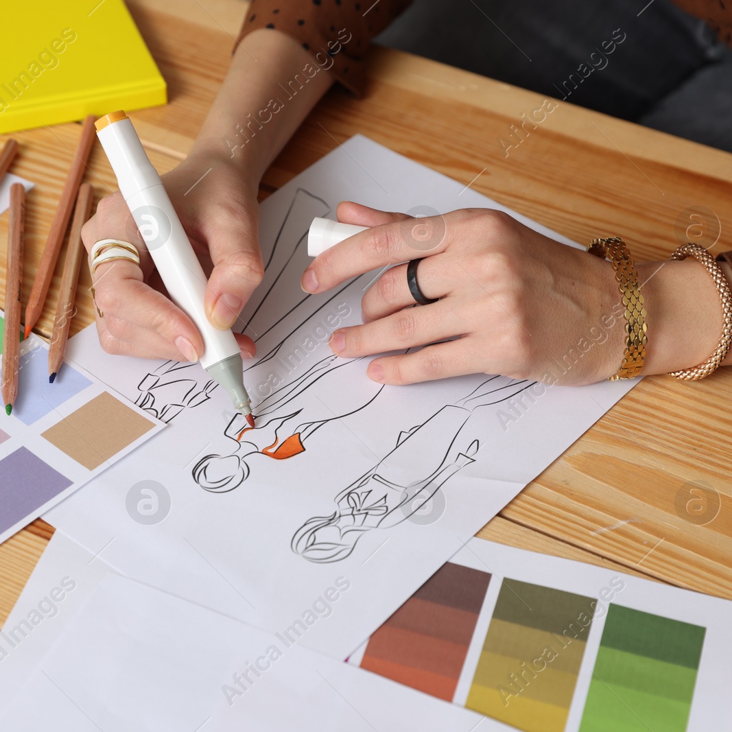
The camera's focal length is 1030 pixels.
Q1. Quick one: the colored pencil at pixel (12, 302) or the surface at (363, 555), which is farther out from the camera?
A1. the colored pencil at pixel (12, 302)

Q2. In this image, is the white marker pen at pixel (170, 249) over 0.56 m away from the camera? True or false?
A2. false

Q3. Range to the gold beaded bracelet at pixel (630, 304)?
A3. 0.449 m

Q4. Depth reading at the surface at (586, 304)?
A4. 0.449 m

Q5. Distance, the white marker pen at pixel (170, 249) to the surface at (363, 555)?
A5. 0.151 m

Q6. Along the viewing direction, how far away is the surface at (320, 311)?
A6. 0.486 m

